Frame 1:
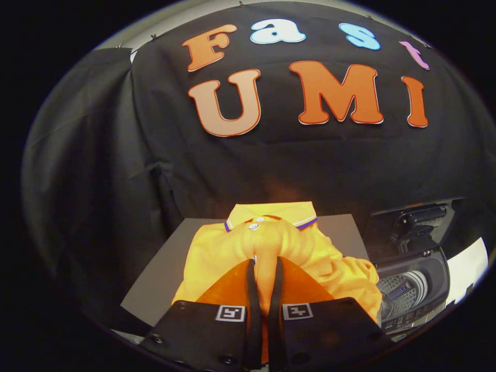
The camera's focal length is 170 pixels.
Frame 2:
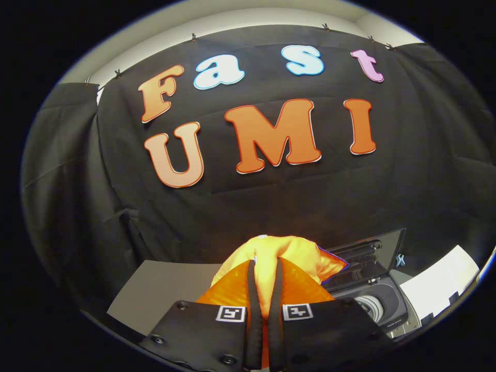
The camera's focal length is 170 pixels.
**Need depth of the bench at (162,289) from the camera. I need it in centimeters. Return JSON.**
{"value_cm": 45}

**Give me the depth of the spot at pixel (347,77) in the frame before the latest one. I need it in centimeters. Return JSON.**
{"value_cm": 42}

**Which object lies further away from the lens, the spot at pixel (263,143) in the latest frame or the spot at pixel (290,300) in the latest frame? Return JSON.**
{"value": "spot at pixel (263,143) in the latest frame"}

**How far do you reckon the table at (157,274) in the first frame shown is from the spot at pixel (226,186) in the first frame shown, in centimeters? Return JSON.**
{"value_cm": 54}

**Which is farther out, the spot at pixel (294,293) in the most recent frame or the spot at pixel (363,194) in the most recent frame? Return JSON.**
{"value": "spot at pixel (363,194) in the most recent frame"}

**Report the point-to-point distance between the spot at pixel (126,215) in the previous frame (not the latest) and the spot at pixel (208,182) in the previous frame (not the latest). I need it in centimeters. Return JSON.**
{"value_cm": 46}

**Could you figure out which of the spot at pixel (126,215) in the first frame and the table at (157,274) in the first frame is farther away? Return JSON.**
{"value": "spot at pixel (126,215) in the first frame"}

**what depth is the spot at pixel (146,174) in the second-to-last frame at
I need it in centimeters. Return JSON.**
{"value_cm": 70}

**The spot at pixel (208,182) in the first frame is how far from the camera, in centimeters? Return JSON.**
{"value_cm": 80}

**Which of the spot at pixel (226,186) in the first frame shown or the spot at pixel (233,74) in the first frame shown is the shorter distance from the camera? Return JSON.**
{"value": "spot at pixel (233,74) in the first frame shown"}

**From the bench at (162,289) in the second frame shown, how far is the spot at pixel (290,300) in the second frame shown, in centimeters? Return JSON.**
{"value_cm": 64}

